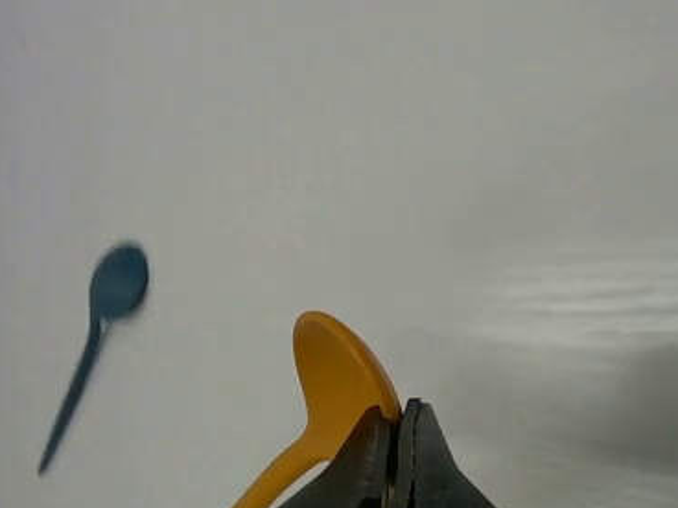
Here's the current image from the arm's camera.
1. The spot at <387, 490> closer than the spot at <566, 346>?
A: Yes
B: No
A: Yes
2. Guess how far the spot at <573, 267> is from the lens.
A: 0.475m
B: 0.323m
C: 0.220m
D: 0.150m
C: 0.220m
3. What's the range from the camera to the spot at <511, 240>?
A: 0.237m
B: 0.113m
A: 0.237m
4. Which is more close to camera, the spot at <601, 433> or the spot at <433, 311>?
A: the spot at <601, 433>
B: the spot at <433, 311>
A: the spot at <601, 433>
5. From the camera, how far is the spot at <596, 221>?
A: 0.348m
B: 0.217m
B: 0.217m
